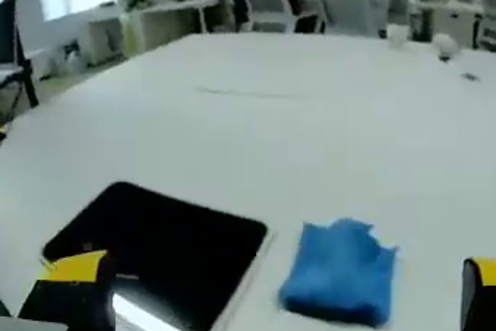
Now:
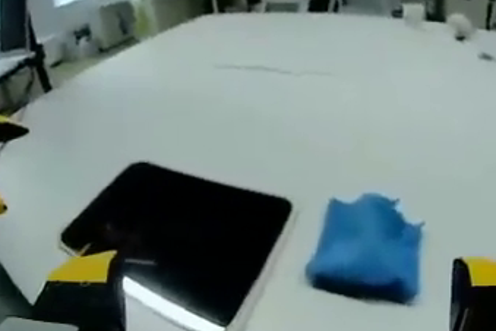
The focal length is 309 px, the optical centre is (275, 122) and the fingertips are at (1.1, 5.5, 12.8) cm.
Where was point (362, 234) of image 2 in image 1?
[336, 259]
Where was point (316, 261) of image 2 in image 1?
[290, 284]
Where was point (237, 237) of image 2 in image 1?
[213, 259]
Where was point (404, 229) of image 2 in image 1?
[379, 254]
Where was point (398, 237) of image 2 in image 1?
[372, 262]
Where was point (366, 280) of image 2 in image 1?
[339, 304]
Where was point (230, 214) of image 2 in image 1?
[206, 236]
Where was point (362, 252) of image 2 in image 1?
[335, 276]
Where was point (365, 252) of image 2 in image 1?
[338, 276]
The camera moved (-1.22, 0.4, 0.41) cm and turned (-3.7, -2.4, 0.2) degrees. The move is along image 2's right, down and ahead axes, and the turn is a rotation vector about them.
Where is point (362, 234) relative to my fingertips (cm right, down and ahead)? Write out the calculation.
Match in image 1: (336, 259)
Lens distortion: too large to triangulate
Estimated depth ≈ 23.9 cm
Right of the camera ≈ 7.3 cm
Down from the camera ≈ 9.4 cm
Offset = (right, down, depth) - fingertips = (7.3, 9.4, 23.9) - (1.1, 5.5, 12.8) = (6.2, 3.9, 11.1) cm
If I closed now, would that point be between the fingertips? no
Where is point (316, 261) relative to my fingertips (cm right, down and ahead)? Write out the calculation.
Match in image 1: (290, 284)
Lens distortion: too large to triangulate
Estimated depth ≈ 23.1 cm
Right of the camera ≈ 3.4 cm
Down from the camera ≈ 11.3 cm
Offset = (right, down, depth) - fingertips = (3.4, 11.3, 23.1) - (1.1, 5.5, 12.8) = (2.3, 5.8, 10.3) cm
If I closed now, would that point be between the fingertips? no
